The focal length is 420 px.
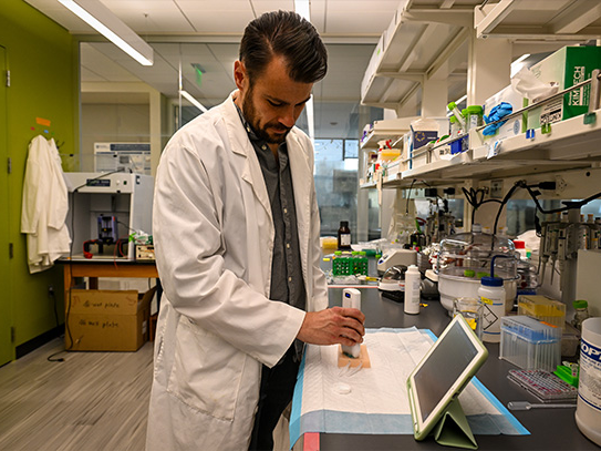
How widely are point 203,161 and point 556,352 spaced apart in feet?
3.24

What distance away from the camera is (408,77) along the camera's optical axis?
2.69 m

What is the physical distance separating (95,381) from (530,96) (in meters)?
3.27

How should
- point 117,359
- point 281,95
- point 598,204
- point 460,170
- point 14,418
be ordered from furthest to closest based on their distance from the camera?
point 598,204 → point 117,359 → point 14,418 → point 460,170 → point 281,95

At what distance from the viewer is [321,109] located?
214 inches

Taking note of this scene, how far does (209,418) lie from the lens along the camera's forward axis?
111cm

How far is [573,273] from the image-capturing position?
1347 mm

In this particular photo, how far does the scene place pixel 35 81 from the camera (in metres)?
3.93

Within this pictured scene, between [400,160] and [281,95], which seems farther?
[400,160]

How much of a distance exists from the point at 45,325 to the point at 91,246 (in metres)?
0.81

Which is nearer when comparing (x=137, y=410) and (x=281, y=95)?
(x=281, y=95)

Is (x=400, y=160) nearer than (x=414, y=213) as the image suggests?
Yes

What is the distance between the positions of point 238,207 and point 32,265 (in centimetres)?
338

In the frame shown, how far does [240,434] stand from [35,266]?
340 cm

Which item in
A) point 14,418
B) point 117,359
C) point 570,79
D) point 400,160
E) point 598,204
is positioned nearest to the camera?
point 570,79

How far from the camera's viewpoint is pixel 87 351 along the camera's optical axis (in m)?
3.67

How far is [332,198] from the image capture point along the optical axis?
17.4ft

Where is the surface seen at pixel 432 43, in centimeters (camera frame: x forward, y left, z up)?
(217, -68, 94)

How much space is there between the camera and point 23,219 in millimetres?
3655

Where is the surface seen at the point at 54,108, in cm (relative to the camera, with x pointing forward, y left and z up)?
(423, 240, 115)

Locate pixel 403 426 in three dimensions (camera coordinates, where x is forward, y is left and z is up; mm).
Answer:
(807, -197, -383)

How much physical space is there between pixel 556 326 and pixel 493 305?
17 centimetres

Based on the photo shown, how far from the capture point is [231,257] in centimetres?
115
